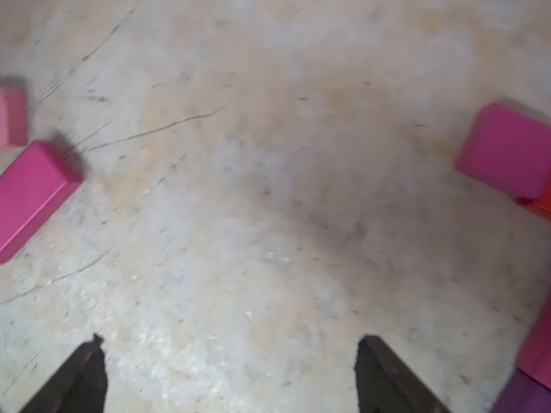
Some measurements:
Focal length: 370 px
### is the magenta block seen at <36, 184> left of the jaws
yes

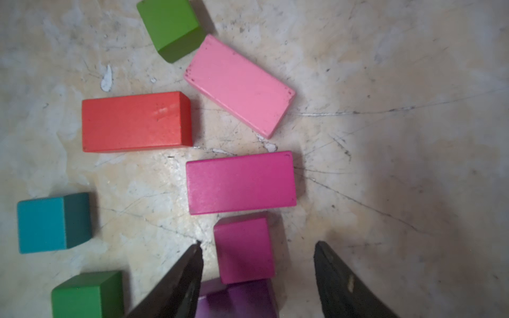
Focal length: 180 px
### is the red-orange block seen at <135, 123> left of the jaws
yes

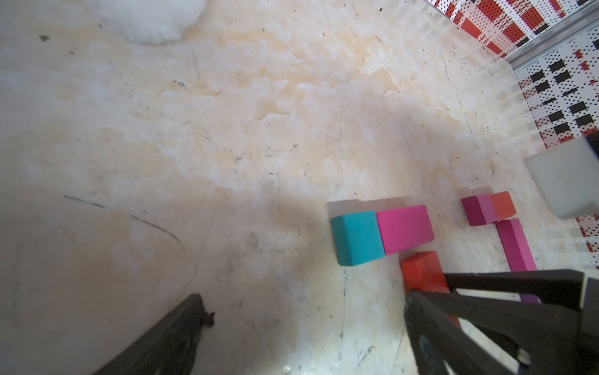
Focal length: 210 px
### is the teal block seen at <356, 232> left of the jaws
no

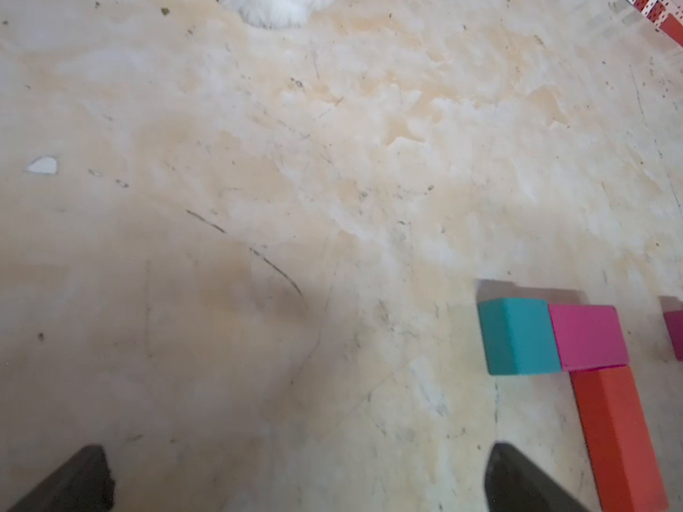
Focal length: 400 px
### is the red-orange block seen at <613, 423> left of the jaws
no

